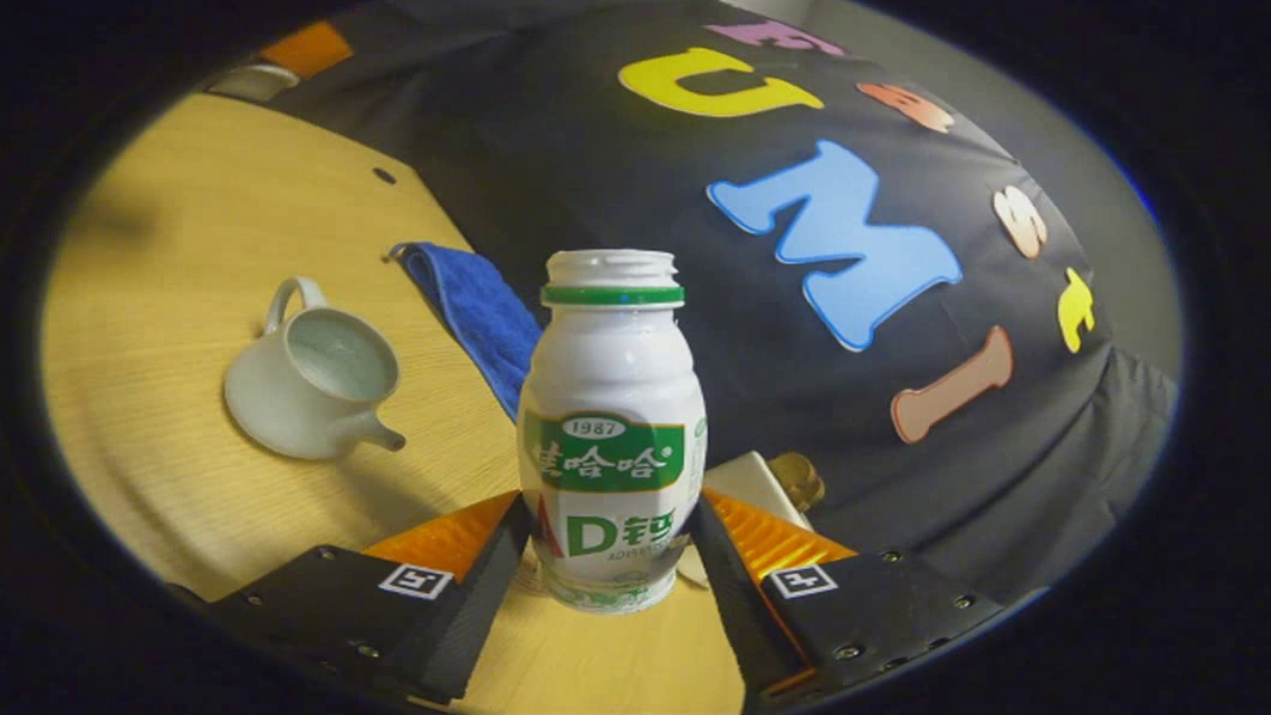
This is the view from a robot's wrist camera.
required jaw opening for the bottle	0.057m
